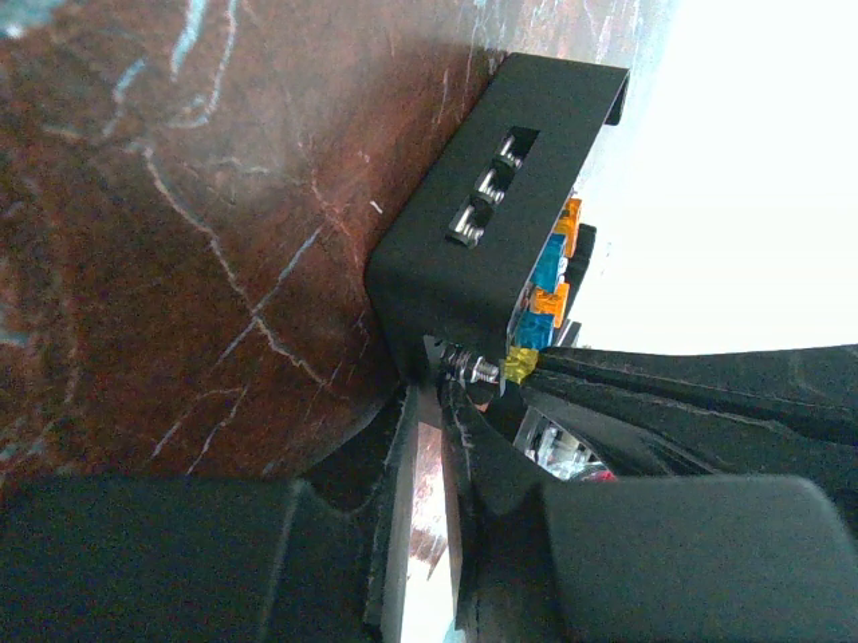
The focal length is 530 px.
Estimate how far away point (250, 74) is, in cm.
6.5
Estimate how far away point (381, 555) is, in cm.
6.6
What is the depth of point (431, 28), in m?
0.10
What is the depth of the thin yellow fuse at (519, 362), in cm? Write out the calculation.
Actual span ≈ 1.0 cm
Opposite edges: (513, 382), (525, 348)
Apparent span = √((525 - 513)² + (382 - 348)²) = 36 px
Depth = focal length × actual span / apparent span = 530 × 1.0 / 36 = 14.7 cm
